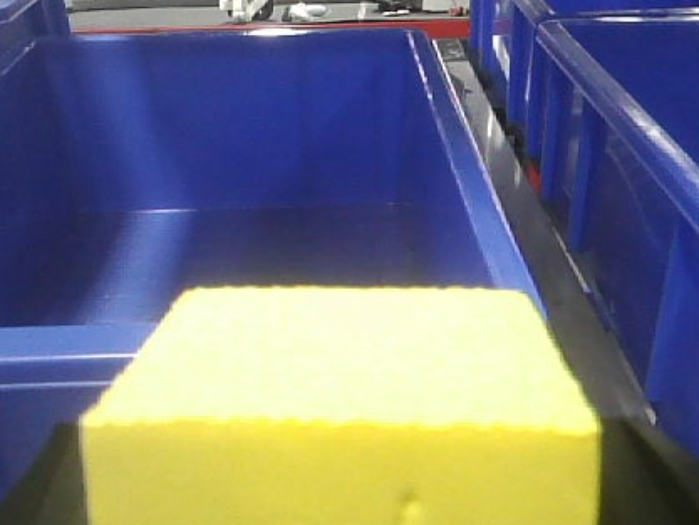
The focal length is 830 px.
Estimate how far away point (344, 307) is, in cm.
9.4
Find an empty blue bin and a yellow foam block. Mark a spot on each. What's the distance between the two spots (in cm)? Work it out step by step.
Empty blue bin: pixel (230, 237), depth ≈ 77.7 cm
Yellow foam block: pixel (342, 364), depth ≈ 8.2 cm
Offset in the image plane ≈ 11.1 cm
Depth offset = 77.7 - 8.2 = 69.5 cm
Total distance = sqrt(offset in the image plane^2 + depth offset^2) = sqrt(11.1^2 + 69.5^2) = 70.4 cm
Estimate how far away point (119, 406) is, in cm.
7.5
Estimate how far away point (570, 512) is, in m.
0.078
